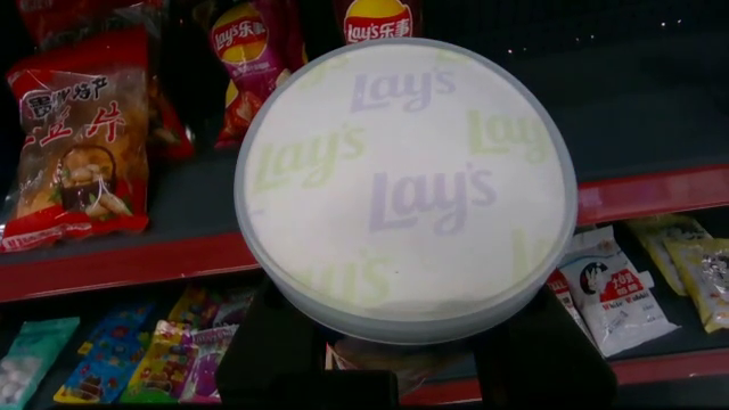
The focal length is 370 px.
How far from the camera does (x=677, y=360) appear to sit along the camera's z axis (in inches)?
23.66

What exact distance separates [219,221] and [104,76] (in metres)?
0.247

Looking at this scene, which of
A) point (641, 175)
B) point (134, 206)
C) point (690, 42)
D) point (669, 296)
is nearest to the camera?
point (641, 175)

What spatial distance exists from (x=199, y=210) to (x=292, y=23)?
0.891 ft

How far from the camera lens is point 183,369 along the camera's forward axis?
27.88 inches

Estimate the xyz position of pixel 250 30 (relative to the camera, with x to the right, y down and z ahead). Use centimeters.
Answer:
(-14.0, -22.3, 44.3)

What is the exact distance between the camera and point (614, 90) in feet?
1.447

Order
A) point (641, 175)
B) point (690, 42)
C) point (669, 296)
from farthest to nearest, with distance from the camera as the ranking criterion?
point (669, 296), point (690, 42), point (641, 175)

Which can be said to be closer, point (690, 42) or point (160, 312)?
point (690, 42)

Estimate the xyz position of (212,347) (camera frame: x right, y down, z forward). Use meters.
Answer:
(-0.288, 0.252, 0.691)

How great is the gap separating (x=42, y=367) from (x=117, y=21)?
716mm

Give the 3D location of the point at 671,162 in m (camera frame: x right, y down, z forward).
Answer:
(0.273, -0.046, 0.328)

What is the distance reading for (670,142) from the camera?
0.349 metres

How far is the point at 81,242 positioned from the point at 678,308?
90.7 cm

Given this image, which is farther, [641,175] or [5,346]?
[5,346]

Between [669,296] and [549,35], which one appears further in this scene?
[669,296]

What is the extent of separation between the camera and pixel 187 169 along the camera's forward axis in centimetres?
47.2

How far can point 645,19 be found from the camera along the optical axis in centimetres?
52.4

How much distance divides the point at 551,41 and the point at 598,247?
0.398 metres

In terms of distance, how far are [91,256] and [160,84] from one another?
0.259m

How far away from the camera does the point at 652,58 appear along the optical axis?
0.483 metres

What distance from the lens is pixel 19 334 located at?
810mm

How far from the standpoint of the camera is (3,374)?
2.413ft
